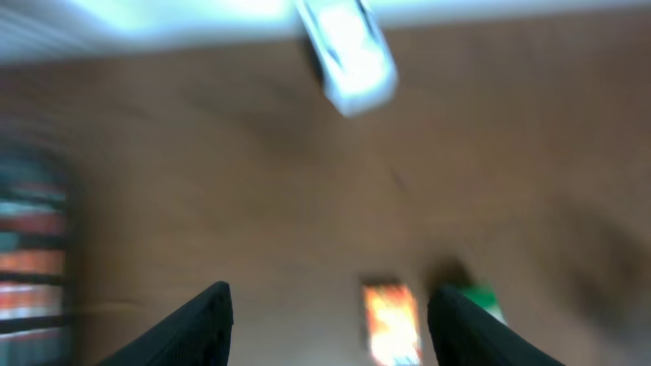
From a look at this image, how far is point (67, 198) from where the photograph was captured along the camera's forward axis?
1.302 ft

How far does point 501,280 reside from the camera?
0.436 m

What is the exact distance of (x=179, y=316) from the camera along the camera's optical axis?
7.1 centimetres

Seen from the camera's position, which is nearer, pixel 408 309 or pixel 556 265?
pixel 408 309

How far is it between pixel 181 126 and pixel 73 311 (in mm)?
249

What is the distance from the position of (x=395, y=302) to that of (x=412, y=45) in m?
0.406

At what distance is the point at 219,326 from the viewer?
8.7 centimetres

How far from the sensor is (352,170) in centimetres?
45.9

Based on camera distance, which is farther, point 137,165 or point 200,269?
point 137,165

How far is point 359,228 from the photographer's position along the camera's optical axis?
43.3 centimetres

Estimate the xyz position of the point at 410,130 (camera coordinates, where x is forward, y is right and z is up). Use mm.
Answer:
(492, 123, 78)

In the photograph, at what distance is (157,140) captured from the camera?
435 millimetres

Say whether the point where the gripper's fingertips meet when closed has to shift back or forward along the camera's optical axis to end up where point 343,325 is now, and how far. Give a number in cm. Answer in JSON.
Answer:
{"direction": "forward", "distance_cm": 29.7}

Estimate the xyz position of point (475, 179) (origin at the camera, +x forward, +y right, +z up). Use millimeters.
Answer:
(480, 216, 6)

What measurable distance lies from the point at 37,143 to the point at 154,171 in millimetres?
148

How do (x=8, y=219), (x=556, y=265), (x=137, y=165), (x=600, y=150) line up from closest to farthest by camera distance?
(x=8, y=219), (x=137, y=165), (x=556, y=265), (x=600, y=150)

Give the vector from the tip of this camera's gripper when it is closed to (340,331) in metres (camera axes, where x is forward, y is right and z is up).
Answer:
(0.294, 0.016, -0.142)

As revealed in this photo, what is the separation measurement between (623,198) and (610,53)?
0.291 m

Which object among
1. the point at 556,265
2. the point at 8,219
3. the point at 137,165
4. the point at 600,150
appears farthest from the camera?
the point at 600,150

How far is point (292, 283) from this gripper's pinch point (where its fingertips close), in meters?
0.320

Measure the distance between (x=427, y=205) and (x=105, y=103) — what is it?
1.510ft

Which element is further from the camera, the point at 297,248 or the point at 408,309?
the point at 297,248

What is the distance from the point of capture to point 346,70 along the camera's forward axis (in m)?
0.432

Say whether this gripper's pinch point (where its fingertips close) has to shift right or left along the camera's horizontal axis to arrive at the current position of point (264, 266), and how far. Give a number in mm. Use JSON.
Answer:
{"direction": "left", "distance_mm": 75}

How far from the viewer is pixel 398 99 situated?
0.507 metres

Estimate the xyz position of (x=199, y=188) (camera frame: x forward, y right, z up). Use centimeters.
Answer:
(42.3, -16.3, -0.7)

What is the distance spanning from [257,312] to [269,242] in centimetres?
8.2
